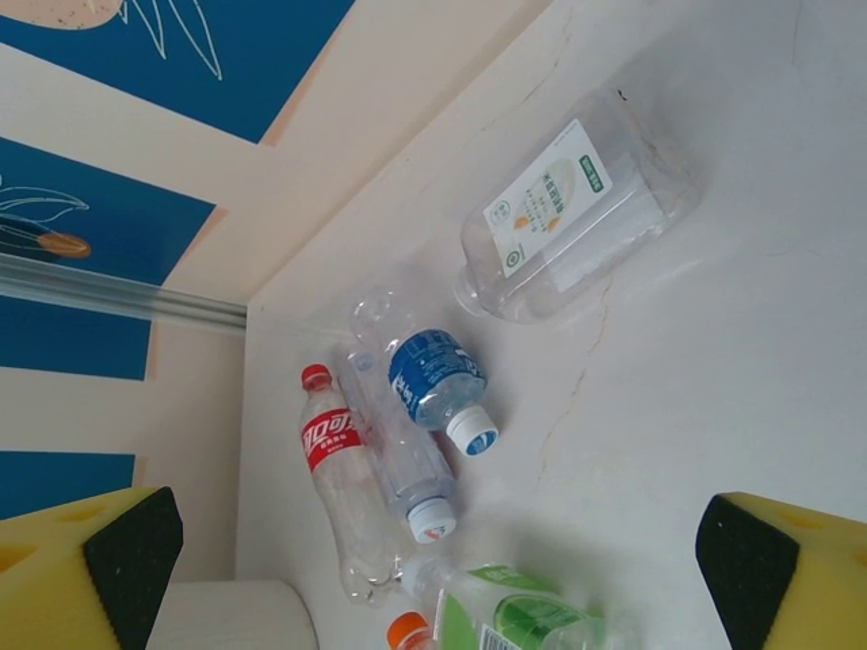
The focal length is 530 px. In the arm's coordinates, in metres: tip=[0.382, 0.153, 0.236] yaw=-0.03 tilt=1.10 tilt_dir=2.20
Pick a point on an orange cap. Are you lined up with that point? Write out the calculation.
Orange cap: pixel (411, 623)
Where the gripper would land, going straight down: (835, 507)
Gap right in the picture ≈ -0.262 m
Gap up in the picture ≈ -0.083 m
Picture right, in the arm's axes = (cos(yaw), sin(yaw)) = (cos(-0.03), sin(-0.03)) = (1.000, -0.030)
Picture up, in the arm's axes = (-sin(yaw), cos(yaw)) = (0.030, 1.000)
Move = gap right × picture right + gap up × picture up = -0.262 × (1.000, -0.030) + (-0.083) × (0.030, 1.000) = (-0.264, -0.075) m
Goal = tip + move = (0.382, 0.153) + (-0.264, -0.075) = (0.118, 0.078) m
Length of the move = √((-0.264)² + (-0.075)²) = 0.274 m
Lined up (within 0.02 m)? 0.274 ≥ 0.02, so no
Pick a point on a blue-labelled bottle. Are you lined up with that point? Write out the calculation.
Blue-labelled bottle: pixel (438, 382)
Where the gripper would land, going straight down: (835, 507)
Gap right in the picture ≈ -0.205 m
Gap up in the picture ≈ 0.080 m
Picture right, in the arm's axes = (cos(yaw), sin(yaw)) = (cos(-0.03), sin(-0.03)) = (1.000, -0.030)
Picture up, in the arm's axes = (-sin(yaw), cos(yaw)) = (0.030, 1.000)
Move = gap right × picture right + gap up × picture up = -0.205 × (1.000, -0.030) + 0.080 × (0.030, 1.000) = (-0.203, 0.086) m
Goal = tip + move = (0.382, 0.153) + (-0.203, 0.086) = (0.179, 0.239) m
Length of the move = √((-0.203)² + 0.086²) = 0.220 m
Lined up (within 0.02 m)? 0.220 ≥ 0.02, so no
